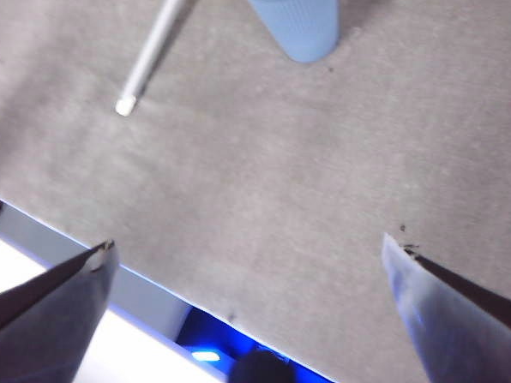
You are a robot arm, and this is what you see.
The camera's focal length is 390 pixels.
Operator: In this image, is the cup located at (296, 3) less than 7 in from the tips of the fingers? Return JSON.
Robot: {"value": false}
